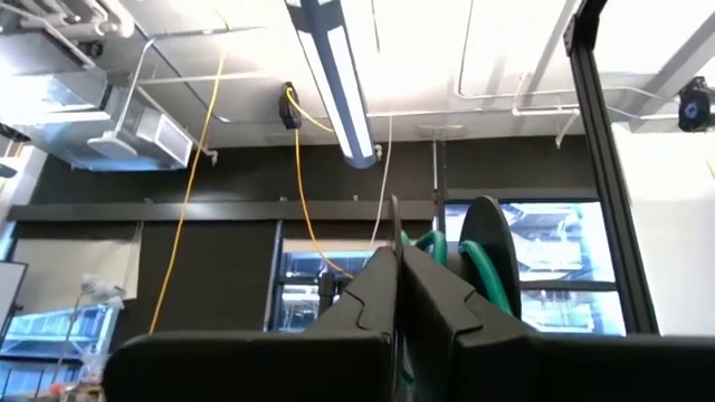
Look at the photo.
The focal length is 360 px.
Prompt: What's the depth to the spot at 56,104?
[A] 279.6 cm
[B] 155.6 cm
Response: A

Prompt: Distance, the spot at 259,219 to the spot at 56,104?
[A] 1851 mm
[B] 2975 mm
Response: A

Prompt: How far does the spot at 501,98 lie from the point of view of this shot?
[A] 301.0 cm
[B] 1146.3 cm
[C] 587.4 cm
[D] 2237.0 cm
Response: A

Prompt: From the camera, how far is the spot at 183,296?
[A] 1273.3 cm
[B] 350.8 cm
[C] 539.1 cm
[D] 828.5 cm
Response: B

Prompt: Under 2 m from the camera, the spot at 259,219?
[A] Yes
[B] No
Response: B

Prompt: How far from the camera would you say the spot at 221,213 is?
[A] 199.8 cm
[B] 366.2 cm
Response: B

